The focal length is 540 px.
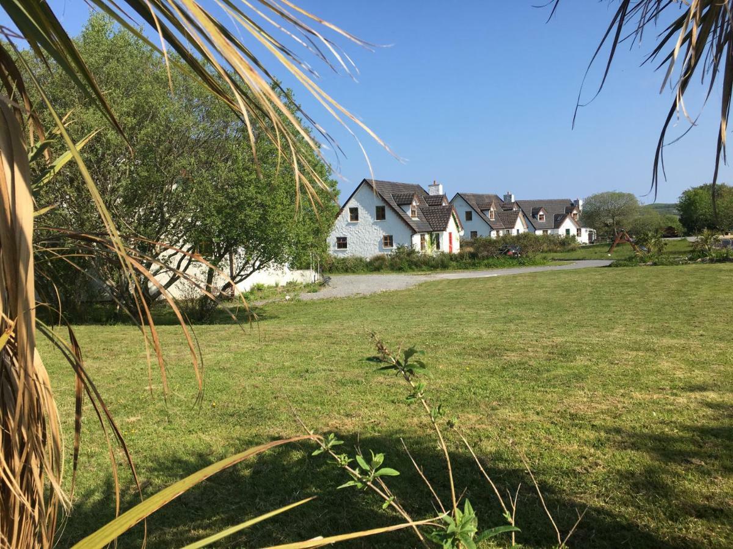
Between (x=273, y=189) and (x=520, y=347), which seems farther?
(x=273, y=189)

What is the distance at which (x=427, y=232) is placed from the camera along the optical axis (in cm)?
4225

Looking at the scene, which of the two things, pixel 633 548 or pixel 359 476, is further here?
pixel 633 548

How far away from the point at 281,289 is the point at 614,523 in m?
22.7

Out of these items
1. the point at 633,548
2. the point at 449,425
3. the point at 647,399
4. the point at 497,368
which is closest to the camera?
the point at 449,425

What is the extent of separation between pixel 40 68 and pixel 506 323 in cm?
1249

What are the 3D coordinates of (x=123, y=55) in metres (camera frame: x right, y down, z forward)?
(-6.25, -5.63, 13.97)

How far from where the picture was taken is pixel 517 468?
4496 millimetres

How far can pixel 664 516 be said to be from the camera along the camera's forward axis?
143 inches

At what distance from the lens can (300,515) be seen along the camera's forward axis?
3.91 m

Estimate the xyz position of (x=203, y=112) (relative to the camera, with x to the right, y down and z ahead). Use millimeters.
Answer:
(-4706, -4689, 15695)

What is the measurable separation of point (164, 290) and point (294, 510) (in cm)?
351

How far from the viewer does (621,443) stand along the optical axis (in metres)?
4.89

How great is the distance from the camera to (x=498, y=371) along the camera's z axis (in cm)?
779

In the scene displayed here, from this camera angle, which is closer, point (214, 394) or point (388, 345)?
point (214, 394)

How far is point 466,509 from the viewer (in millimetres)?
1463

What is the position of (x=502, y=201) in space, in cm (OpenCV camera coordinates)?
(1737, -933, 6938)

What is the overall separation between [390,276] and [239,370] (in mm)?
25874

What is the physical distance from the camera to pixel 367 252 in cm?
4206

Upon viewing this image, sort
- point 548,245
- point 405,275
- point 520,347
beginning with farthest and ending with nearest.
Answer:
point 548,245 → point 405,275 → point 520,347

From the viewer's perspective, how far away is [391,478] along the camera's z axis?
4.40 meters

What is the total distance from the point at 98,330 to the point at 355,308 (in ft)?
24.4

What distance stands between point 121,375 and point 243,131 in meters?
7.76
